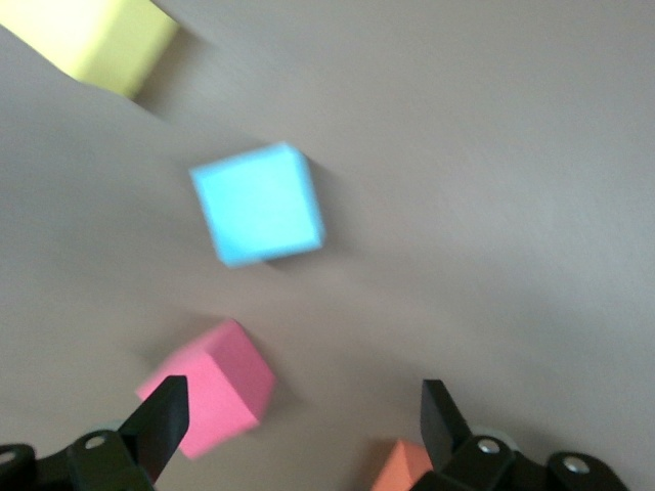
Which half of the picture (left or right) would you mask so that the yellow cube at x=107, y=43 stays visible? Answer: right
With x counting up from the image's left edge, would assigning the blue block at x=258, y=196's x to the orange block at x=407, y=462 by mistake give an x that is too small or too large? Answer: too small
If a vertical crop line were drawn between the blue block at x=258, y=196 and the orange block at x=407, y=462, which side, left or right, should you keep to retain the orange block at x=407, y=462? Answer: right
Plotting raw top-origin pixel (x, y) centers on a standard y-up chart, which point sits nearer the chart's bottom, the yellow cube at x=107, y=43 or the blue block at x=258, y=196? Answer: the yellow cube
